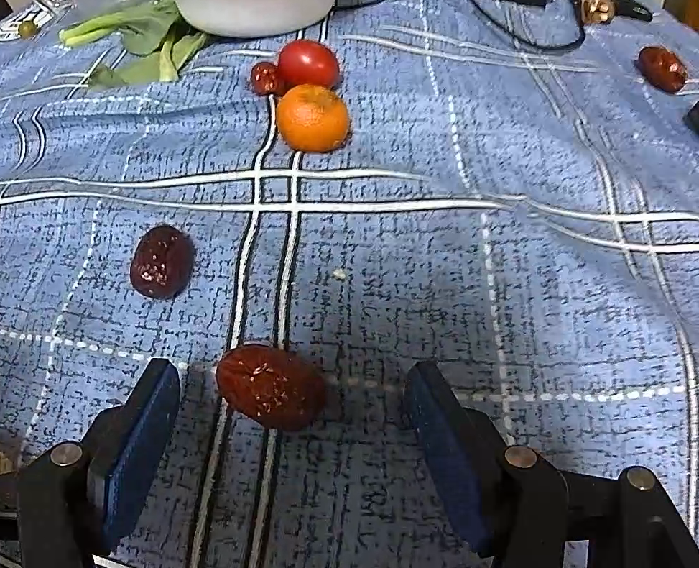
Where along the depth axis is the spot at x=339, y=334, counting from the camera? Roughly is fine.
By my estimate, the spot at x=339, y=334 is 14cm from the camera.
Where along the depth axis is the spot at x=399, y=364, counting from the camera? Roughly is fine.
By my estimate, the spot at x=399, y=364 is 13cm from the camera.
Where along the depth axis is the spot at x=583, y=333, counting from the camera? Roughly is fine.
By my estimate, the spot at x=583, y=333 is 14cm from the camera.
Where along the depth axis is the spot at x=170, y=4, counting from the camera? Roughly is fine.
By my estimate, the spot at x=170, y=4 is 28cm from the camera.
Where along the depth axis is the spot at x=404, y=63, counting from the camera? Roughly is fine.
By my estimate, the spot at x=404, y=63 is 23cm from the camera.
Where along the depth axis is the spot at x=460, y=386, counting from the camera? Roughly is fine.
By my estimate, the spot at x=460, y=386 is 13cm from the camera.
